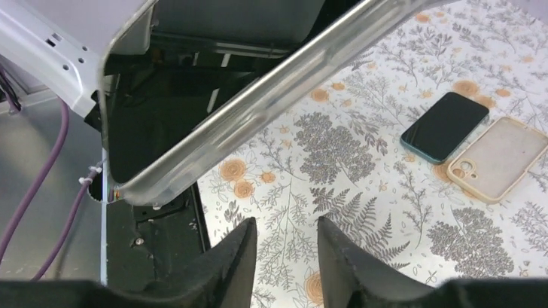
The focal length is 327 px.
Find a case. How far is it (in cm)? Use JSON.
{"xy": [498, 158], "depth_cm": 44.6}
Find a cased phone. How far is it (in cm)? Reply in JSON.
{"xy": [445, 128], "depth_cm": 47.9}
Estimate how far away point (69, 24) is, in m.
0.591
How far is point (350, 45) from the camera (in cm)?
7.6
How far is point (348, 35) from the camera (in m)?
0.074
